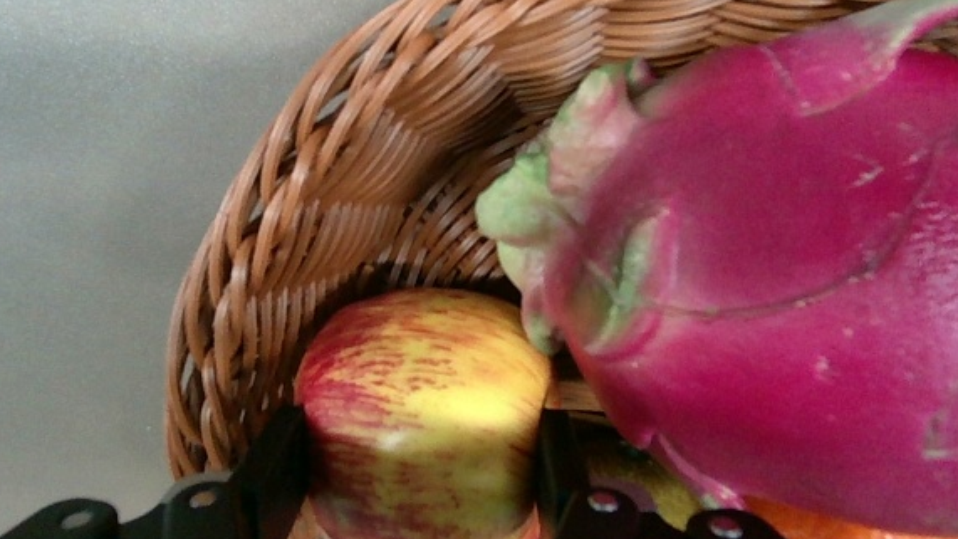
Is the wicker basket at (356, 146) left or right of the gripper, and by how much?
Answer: 1.2 centimeters left
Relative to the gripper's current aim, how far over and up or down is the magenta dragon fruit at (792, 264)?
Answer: 6.2 centimeters right, 6.1 centimeters up
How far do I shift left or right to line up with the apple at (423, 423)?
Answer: 0.3 centimeters right
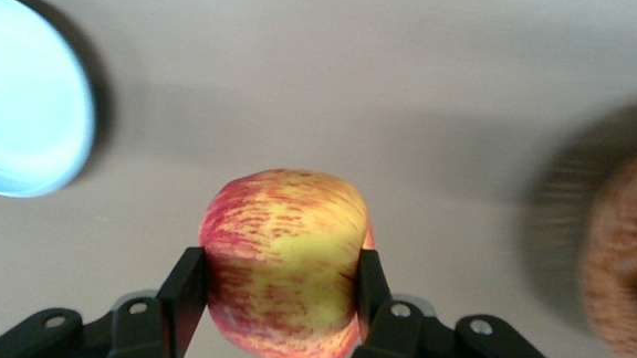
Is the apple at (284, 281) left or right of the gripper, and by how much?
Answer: 0.3 centimeters right
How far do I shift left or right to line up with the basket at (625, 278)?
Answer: 27.2 centimeters right
